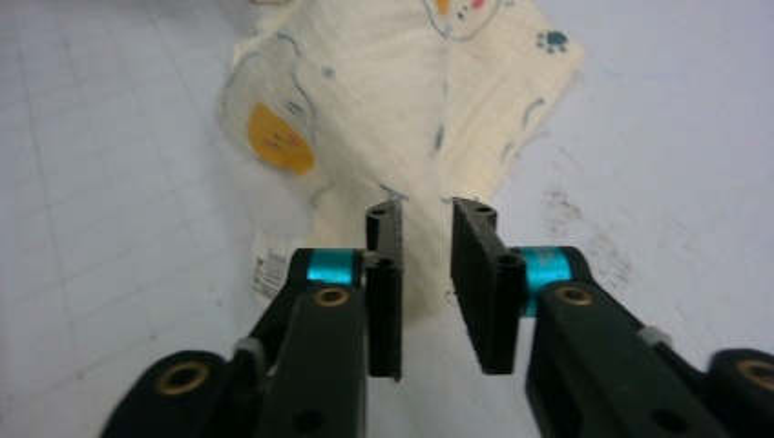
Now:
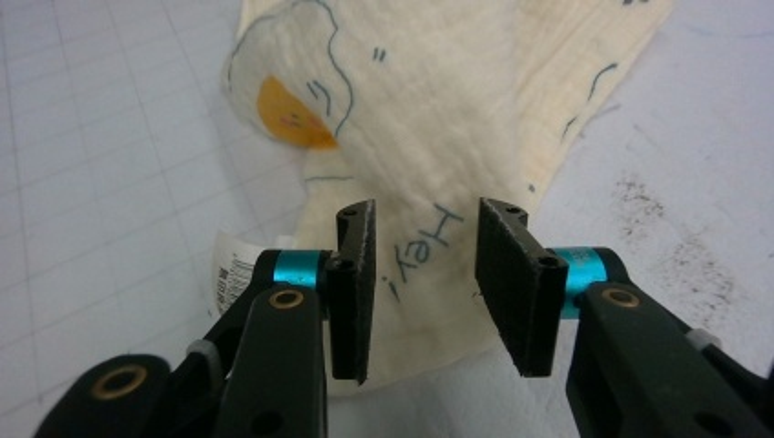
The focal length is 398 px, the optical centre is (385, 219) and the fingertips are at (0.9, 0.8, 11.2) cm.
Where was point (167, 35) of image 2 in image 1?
[171, 75]
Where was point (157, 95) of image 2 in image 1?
[166, 127]
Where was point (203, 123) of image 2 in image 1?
[206, 149]
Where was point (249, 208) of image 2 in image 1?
[249, 219]
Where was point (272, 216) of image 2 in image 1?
[269, 225]
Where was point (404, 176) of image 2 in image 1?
[374, 178]
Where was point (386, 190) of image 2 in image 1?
[364, 195]
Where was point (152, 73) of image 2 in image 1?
[160, 108]
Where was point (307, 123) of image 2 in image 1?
[286, 142]
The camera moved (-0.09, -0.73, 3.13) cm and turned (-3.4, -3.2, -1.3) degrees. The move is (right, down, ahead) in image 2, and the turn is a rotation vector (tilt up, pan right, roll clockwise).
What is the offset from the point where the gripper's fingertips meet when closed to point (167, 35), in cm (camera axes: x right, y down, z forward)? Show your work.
In image 1: (171, 75)
Lens distortion: small
Corrected for the turn = (171, 75) rotated by (3.4, 3.2, 1.3) degrees = (198, 48)
Parallax in x = 198 − 167 = 31 px
Pixels from centre = 198 − 385 = -187 px
Depth = (focal length × move right − pixels from centre × move ahead) / parallax = (398 × (-0.09) − (-187) × 3.13) / 31 = (-35.82 − (-585.31)) / 31 = 549.49 / 31 = 17.7 cm
Right of the camera ≈ -9.8 cm
Down from the camera ≈ -8.3 cm
Offset = (right, down, depth) − fingertips = (-9.8, -8.3, 17.7) − (0.9, 0.8, 11.2) = (-10.7, -9.1, 6.5) cm
Between the fingers? no
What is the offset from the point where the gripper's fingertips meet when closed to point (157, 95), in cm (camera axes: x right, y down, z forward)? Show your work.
In image 1: (166, 127)
Lens distortion: small
Corrected for the turn = (166, 127) rotated by (3.4, 3.2, 1.3) degrees = (193, 100)
Parallax in x = 193 − 157 = 36 px
Pixels from centre = 193 − 385 = -192 px
Depth = (focal length × move right − pixels from centre × move ahead) / parallax = (398 × (-0.09) − (-192) × 3.13) / 36 = (-35.82 − (-600.96)) / 36 = 565.14 / 36 = 15.7 cm
Right of the camera ≈ -9.1 cm
Down from the camera ≈ -5.0 cm
Offset = (right, down, depth) − fingertips = (-9.1, -5.0, 15.7) − (0.9, 0.8, 11.2) = (-10.0, -5.8, 4.5) cm
Between the fingers? no
